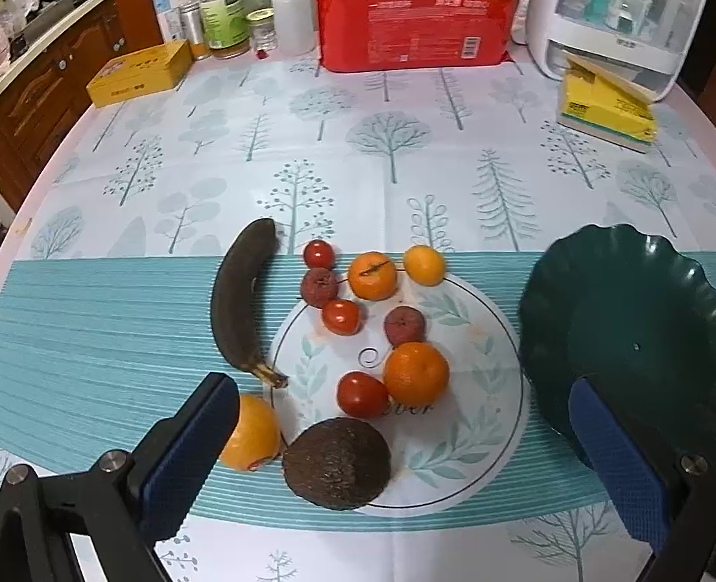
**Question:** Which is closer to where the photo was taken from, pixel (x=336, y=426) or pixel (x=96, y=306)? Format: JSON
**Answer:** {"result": "pixel (x=336, y=426)"}

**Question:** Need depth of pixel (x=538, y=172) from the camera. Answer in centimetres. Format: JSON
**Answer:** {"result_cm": 39.5}

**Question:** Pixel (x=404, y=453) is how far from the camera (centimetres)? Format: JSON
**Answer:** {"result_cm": 26.5}

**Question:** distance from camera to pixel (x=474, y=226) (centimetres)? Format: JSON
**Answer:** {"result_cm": 36.2}

